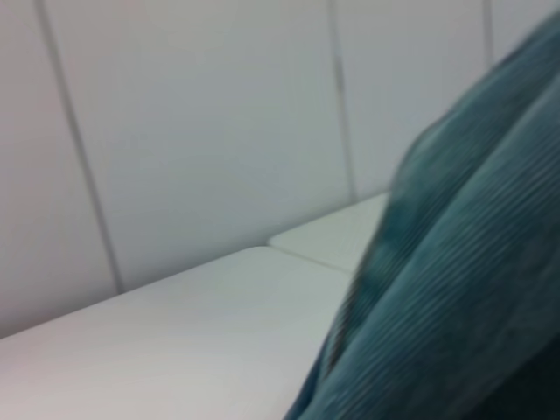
In three-dimensional space, how far apart are point x=45, y=387 and the pale panelled wall seen at x=202, y=132?
a. 13.0 inches b. 25.5 inches

a

Out of the pale panelled wall seen at x=202, y=132 and point x=37, y=137, which one is the farther away?
a. the pale panelled wall seen at x=202, y=132 b. point x=37, y=137

a

Distance of point x=193, y=290 from the lens?
a. 24.4 inches b. 13.8 inches

a

Please identify which of point x=339, y=248 and point x=116, y=87 is nearest the camera.
a. point x=339, y=248 b. point x=116, y=87

b

